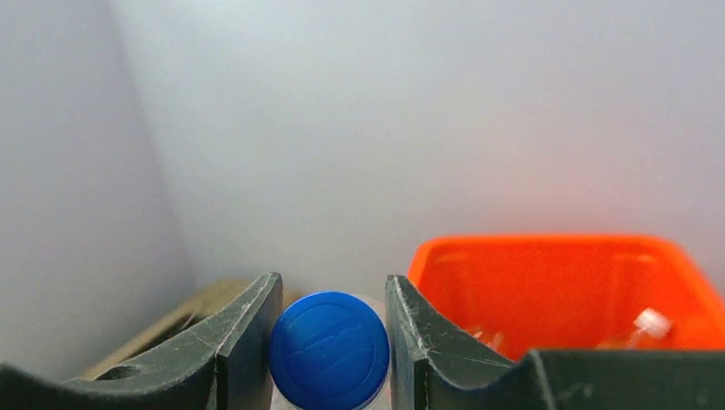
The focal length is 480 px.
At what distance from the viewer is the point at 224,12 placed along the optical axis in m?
0.786

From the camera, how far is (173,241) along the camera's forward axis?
3.315 ft

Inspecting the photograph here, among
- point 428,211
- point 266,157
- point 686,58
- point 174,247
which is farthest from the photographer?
point 174,247

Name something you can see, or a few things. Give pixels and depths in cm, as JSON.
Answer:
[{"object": "blue cap", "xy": [329, 351], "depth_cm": 11.4}, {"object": "orange bin", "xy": [563, 277], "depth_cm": 60.0}]

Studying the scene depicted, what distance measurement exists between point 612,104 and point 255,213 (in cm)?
61.5

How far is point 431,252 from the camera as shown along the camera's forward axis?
61.0 centimetres

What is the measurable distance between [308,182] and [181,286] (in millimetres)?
423

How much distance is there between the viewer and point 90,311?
2.763 ft

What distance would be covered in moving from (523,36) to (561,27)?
0.043 metres

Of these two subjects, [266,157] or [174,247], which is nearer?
[266,157]

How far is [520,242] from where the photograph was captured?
1.968 feet

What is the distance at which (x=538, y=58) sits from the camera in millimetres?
604

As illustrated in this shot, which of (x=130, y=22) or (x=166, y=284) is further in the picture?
(x=166, y=284)

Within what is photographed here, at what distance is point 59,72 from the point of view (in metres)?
0.794

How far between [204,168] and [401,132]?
1.386 feet

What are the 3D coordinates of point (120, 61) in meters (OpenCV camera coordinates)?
(-0.453, -0.268, 0.898)

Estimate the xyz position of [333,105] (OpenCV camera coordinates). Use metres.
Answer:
(-0.046, -0.154, 0.756)

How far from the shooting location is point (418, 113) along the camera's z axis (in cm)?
69.9
